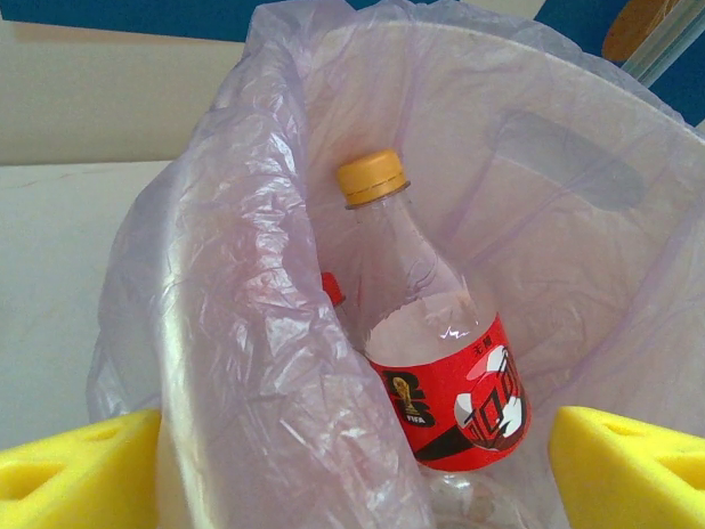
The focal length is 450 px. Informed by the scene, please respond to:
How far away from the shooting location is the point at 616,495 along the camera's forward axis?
71 millimetres

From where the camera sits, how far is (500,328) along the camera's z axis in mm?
217

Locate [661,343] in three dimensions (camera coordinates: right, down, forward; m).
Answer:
(0.157, 0.040, 0.225)

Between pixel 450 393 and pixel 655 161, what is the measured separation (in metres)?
0.149

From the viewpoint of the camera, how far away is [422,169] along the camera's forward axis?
23.4 centimetres

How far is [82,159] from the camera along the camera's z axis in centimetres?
46.1

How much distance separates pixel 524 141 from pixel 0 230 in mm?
412

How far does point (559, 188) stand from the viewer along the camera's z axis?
0.239 metres

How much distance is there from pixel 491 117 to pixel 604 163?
0.205ft

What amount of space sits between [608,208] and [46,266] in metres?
0.414

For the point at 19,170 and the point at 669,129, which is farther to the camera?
the point at 19,170

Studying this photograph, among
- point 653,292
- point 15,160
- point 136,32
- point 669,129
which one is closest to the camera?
point 669,129

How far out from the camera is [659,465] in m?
0.066

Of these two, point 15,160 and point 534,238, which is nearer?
point 534,238

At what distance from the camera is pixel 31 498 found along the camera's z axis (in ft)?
0.198

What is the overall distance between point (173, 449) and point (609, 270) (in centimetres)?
24.3

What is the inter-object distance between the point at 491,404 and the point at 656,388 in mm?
90

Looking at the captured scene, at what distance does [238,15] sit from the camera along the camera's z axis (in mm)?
404

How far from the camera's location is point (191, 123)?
47.9 cm

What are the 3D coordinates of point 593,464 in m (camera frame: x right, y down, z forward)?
(0.042, 0.035, 0.078)

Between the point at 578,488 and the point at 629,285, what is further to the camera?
the point at 629,285

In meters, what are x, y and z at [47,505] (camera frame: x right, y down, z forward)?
(-0.041, 0.032, 0.059)

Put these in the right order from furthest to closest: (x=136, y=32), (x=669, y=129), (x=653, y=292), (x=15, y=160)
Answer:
(x=15, y=160) → (x=136, y=32) → (x=653, y=292) → (x=669, y=129)
